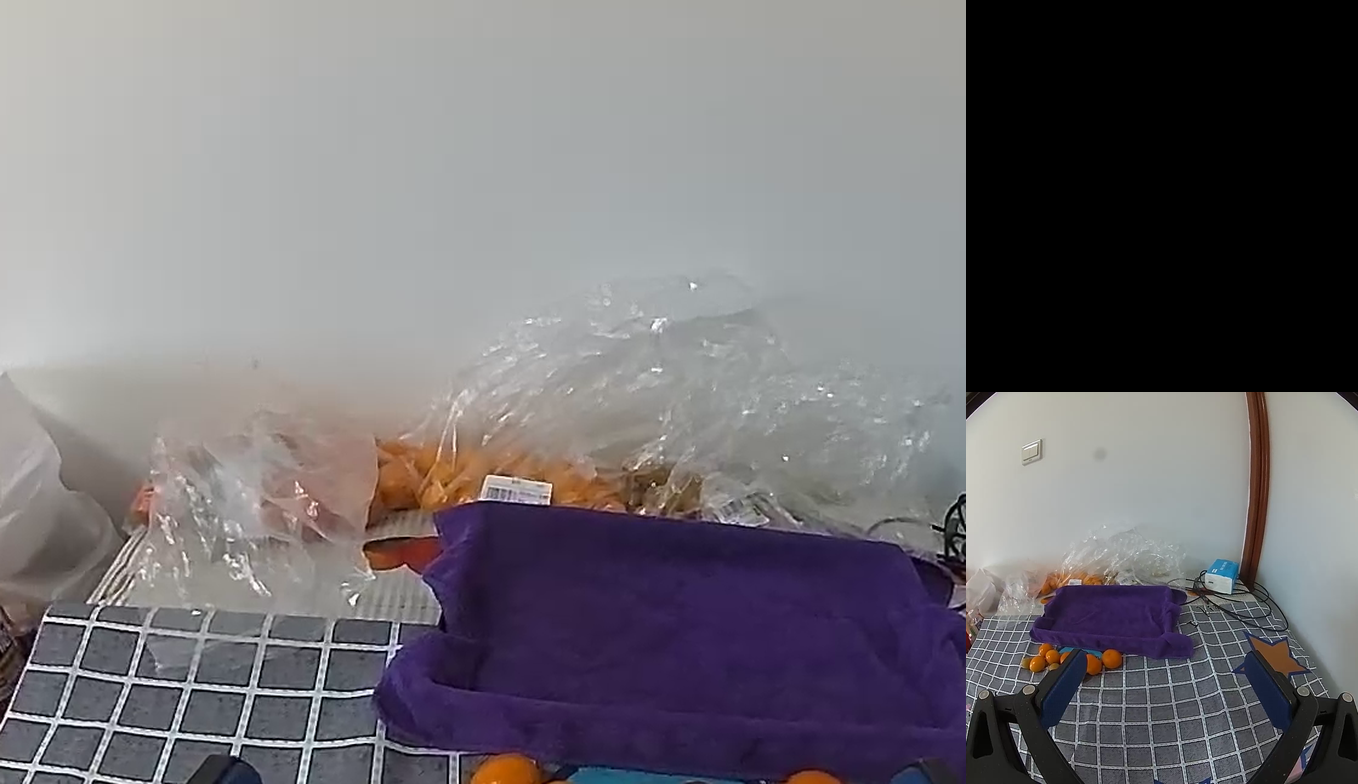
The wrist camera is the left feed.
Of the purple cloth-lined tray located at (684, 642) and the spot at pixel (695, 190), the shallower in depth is the purple cloth-lined tray located at (684, 642).
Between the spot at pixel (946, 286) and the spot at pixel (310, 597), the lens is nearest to the spot at pixel (310, 597).
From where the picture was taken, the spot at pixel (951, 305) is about 60.9 cm away.
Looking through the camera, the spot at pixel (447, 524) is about 53.7 cm away.
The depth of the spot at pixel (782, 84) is 56.1 cm.
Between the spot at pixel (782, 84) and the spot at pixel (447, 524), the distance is 45.5 cm.
